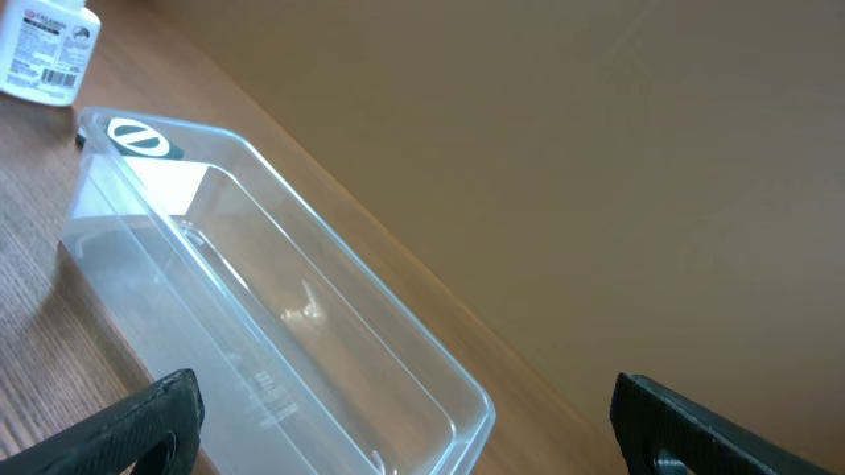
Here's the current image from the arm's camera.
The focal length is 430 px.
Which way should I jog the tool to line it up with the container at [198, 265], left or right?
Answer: left
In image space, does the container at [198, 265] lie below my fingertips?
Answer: no
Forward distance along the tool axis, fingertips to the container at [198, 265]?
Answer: 12.8 centimetres
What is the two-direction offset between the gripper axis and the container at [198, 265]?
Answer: left 11.8 centimetres, down 3.8 centimetres
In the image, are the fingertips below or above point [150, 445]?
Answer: above
